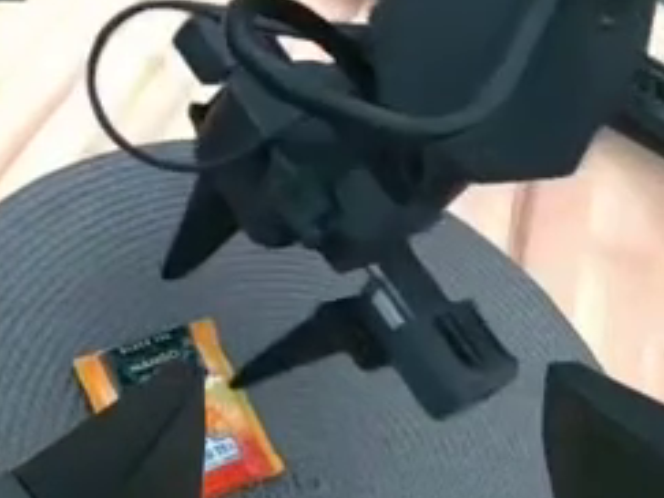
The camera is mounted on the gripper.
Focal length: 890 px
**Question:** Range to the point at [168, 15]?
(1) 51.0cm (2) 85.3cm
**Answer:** (1)

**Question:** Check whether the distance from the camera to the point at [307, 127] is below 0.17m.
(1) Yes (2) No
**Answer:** (2)

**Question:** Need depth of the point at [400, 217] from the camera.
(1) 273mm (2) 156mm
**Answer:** (1)

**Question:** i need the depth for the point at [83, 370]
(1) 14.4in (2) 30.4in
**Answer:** (1)

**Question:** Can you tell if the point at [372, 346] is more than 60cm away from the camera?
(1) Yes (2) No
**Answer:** (2)

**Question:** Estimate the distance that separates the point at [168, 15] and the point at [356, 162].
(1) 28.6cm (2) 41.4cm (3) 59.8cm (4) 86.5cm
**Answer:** (1)

